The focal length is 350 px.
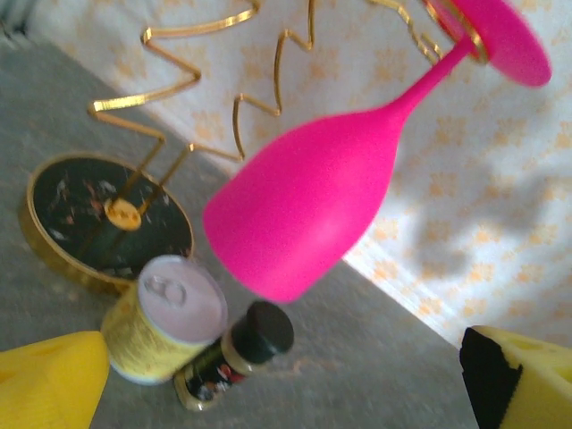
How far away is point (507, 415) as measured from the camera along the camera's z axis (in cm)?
7.4

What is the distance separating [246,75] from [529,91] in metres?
0.420

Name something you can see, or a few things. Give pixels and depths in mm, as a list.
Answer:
- pink goblet [313, 206]: 172 mm

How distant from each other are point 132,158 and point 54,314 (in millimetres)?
230

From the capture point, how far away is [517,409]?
0.231 ft

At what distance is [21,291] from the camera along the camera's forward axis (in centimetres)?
24.6

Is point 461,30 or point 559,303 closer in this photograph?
point 461,30

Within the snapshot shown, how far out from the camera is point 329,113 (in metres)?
0.544

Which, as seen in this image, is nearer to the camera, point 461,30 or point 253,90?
point 461,30

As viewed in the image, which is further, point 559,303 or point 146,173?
point 559,303

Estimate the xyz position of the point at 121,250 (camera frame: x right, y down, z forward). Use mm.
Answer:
(-139, 31, 305)

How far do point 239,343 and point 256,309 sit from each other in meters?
0.025

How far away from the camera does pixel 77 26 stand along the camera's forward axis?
19.46 inches

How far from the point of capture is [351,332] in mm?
524

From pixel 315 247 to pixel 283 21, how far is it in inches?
16.23

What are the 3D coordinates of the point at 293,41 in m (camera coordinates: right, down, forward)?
(0.017, -0.244, 0.491)

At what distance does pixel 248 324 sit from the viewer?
0.235 m

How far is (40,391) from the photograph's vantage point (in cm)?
6.9
